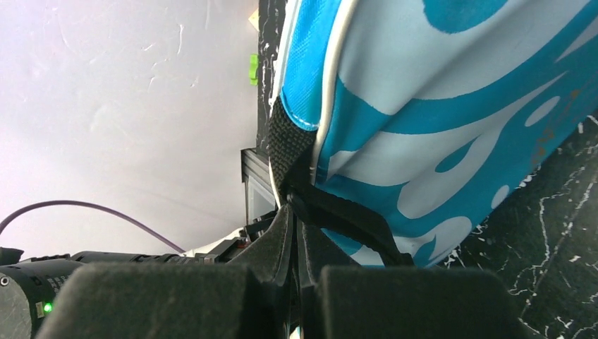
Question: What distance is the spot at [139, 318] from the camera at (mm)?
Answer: about 30 mm

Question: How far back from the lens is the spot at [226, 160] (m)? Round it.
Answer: about 0.79 m

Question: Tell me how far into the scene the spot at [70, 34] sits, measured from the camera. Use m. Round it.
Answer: about 0.52 m

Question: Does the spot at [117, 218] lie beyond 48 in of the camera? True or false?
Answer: false

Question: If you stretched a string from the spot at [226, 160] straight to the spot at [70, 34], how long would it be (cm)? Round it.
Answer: about 40 cm

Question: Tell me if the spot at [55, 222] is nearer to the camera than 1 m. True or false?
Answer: true

